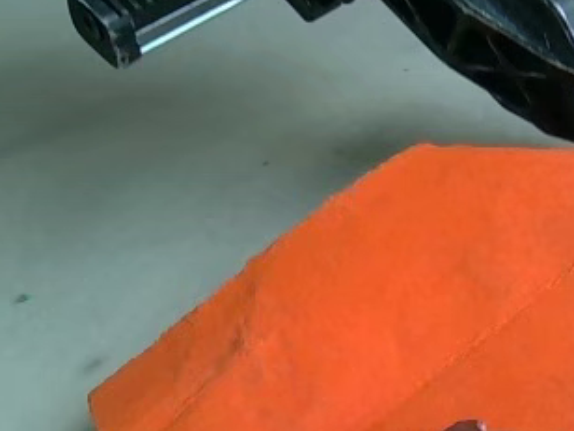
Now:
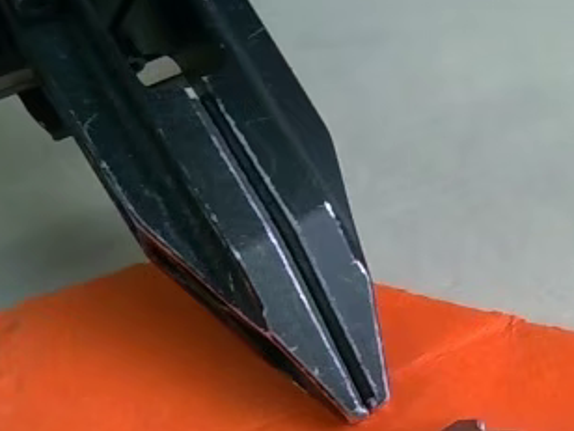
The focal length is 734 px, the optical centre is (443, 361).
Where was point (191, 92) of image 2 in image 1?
moved
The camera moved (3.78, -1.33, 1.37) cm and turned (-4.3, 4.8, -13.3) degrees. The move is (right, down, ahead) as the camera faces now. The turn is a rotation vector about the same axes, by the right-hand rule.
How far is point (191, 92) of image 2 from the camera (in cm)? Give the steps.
Match in image 1: it moved, so can't triangulate
Estimated depth ~ 10.2 cm
